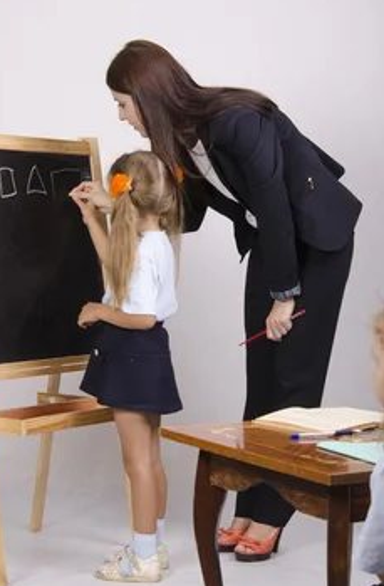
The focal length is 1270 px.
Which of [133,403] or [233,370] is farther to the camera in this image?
[233,370]

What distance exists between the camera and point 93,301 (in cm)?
406

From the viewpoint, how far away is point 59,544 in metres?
3.97

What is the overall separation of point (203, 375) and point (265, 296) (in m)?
1.21

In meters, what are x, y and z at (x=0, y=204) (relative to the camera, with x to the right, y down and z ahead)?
(-0.56, -0.26, 3.74)

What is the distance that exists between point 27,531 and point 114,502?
1.64ft

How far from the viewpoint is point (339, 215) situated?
3647mm

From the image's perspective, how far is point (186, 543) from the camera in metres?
4.01

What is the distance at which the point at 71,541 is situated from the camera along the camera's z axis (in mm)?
4025

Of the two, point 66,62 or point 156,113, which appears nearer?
point 156,113

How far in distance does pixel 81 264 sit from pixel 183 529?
96 centimetres

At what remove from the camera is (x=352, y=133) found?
4.95 meters

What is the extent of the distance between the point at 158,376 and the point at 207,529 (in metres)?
1.15

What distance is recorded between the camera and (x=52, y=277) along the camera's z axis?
154 inches

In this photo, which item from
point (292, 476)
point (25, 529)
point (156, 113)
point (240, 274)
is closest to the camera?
point (292, 476)

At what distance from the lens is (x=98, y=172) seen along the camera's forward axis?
4.01 m

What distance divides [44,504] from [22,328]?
78cm

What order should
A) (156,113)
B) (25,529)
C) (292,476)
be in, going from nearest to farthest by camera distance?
(292,476) < (156,113) < (25,529)

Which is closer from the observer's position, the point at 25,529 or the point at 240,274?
the point at 25,529

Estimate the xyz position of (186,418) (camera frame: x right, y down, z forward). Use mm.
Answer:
(-20, 495, 4976)

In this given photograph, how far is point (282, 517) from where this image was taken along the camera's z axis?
150 inches

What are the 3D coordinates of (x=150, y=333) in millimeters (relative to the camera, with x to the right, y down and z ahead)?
(-119, 114, 3589)

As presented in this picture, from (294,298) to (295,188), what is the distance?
0.32 metres
